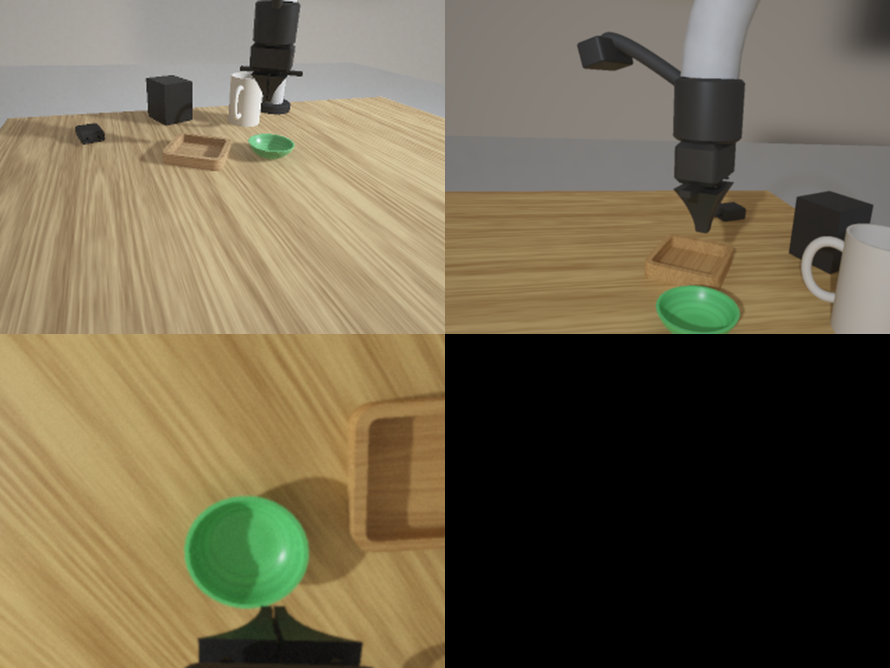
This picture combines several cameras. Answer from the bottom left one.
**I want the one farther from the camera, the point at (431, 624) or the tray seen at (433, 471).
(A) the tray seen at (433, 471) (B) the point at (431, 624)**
(B)

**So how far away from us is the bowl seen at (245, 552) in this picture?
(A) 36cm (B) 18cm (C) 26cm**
(C)

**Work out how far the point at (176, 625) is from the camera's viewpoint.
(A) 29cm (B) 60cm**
(A)

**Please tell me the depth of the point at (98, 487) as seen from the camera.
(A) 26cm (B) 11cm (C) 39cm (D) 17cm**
(A)

